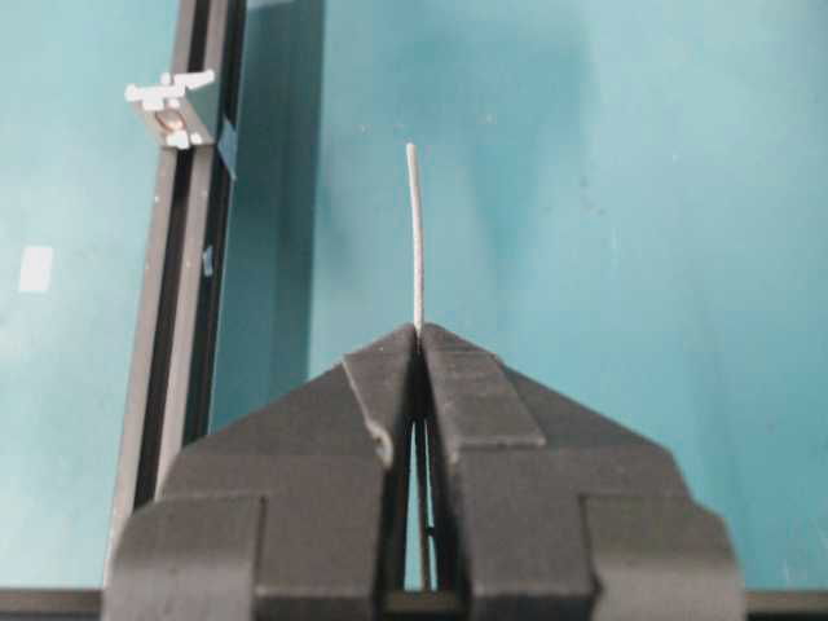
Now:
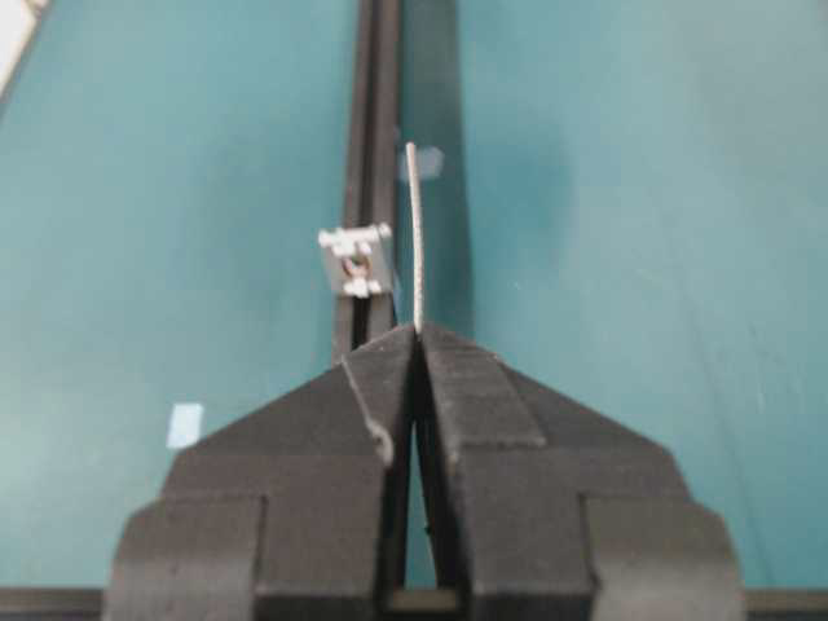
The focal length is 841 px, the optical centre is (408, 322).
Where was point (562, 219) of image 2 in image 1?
[413, 55]
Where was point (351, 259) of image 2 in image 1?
[164, 114]
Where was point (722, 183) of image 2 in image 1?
[580, 16]
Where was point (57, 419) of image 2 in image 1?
out of view
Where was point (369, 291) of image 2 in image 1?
[190, 144]
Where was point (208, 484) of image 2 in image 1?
on the gripper
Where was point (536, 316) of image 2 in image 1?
[375, 160]
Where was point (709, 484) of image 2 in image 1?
[512, 329]
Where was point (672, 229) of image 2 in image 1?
[521, 68]
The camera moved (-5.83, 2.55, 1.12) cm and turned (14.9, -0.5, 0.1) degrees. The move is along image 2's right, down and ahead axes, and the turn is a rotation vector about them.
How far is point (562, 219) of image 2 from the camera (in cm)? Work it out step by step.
In image 1: (413, 55)
Lens distortion: small
With the camera's turn undone = (413, 55) rotated by (-14.9, 0.5, -0.1) degrees = (420, 282)
Disparity in x = 420 − 562 = -142 px
Pixels from centre = 420 − 408 = 12 px
Depth = (focal length × move right − pixels from centre × move ahead) / disparity = (841 × (-5.83) − 12 × 1.12) / (-142) = (-4903.03 − 13.44) / (-142) = -4916.47 / (-142) = 34.6 cm
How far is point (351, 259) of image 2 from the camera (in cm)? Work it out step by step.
In image 1: (164, 114)
Lens distortion: small
With the camera's turn undone = (164, 114) rotated by (-14.9, 0.5, -0.1) degrees = (179, 337)
Disparity in x = 179 − 351 = -172 px
Pixels from centre = 179 − 408 = -229 px
Depth = (focal length × move right − pixels from centre × move ahead) / disparity = (841 × (-5.83) − (-229) × 1.12) / (-172) = (-4903.03 − (-256.48)) / (-172) = -4646.55 / (-172) = 27.0 cm
